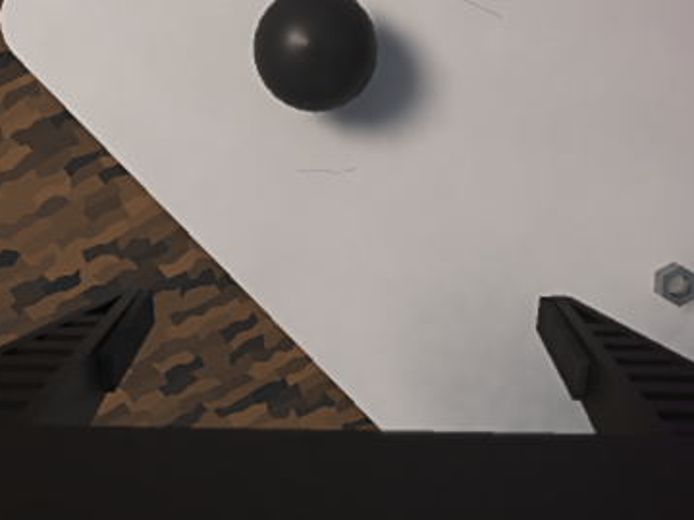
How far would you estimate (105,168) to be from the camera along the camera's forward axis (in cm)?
99.8

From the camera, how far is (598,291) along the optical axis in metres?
0.244

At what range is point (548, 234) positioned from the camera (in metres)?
0.239

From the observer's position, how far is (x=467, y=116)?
0.757 ft

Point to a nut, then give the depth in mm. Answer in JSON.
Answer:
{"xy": [687, 287], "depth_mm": 239}

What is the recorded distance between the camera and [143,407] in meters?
1.083

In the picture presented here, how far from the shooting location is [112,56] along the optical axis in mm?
229

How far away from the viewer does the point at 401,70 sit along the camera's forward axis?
0.228 metres

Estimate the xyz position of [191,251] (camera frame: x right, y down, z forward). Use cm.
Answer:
(-23.5, -1.5, 102.3)

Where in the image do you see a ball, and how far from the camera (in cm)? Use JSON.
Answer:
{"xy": [315, 49], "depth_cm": 18.9}

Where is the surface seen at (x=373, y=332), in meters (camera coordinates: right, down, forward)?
(0.010, 0.026, 0.250)

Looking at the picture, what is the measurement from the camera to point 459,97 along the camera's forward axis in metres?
0.229
